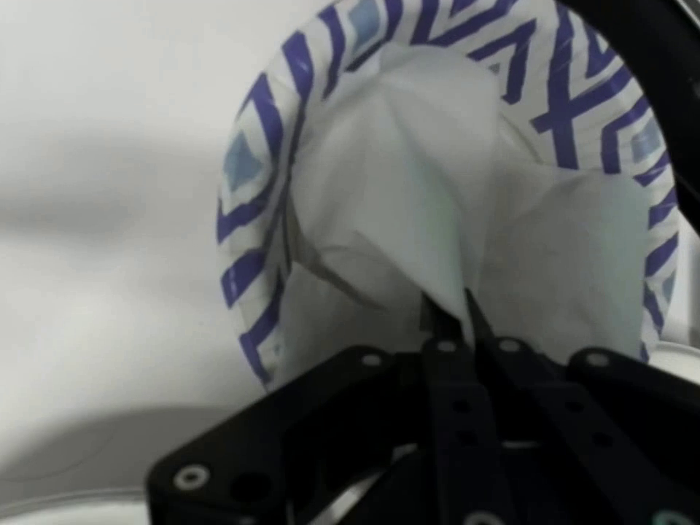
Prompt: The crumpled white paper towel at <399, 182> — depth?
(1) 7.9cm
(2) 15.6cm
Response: 2

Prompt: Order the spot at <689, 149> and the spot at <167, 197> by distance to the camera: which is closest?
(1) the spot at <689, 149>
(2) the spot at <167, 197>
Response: 2

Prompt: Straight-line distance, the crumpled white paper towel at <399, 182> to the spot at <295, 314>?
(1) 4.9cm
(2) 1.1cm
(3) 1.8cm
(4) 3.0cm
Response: 1

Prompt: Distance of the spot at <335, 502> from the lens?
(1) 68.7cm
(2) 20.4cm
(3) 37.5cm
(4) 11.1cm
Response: 4

